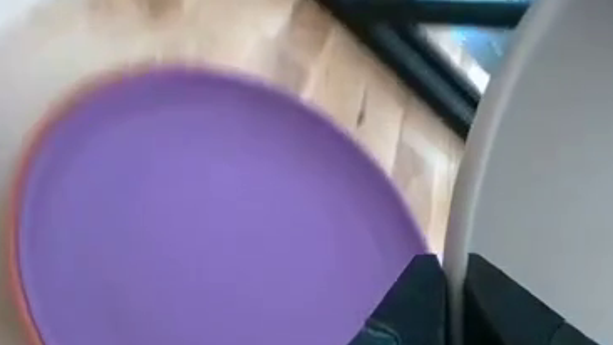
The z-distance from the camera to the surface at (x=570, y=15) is 3.9 inches.
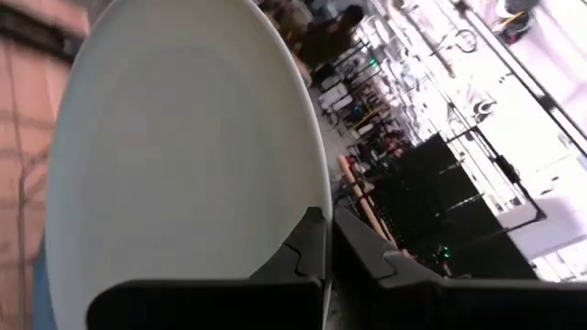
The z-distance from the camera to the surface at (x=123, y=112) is 6.8 inches.
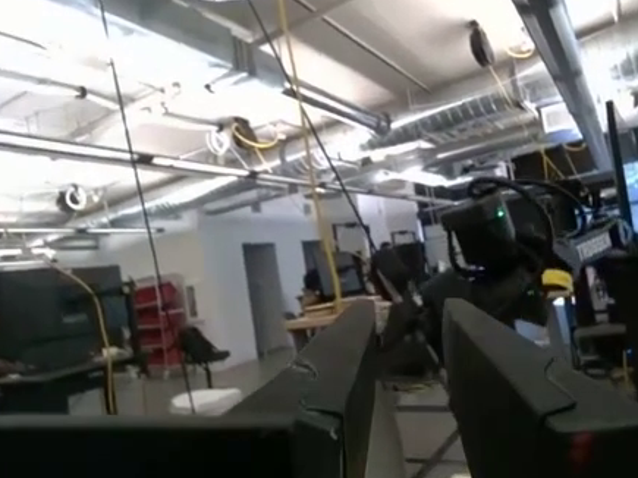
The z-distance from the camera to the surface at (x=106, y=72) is 138.0 inches.
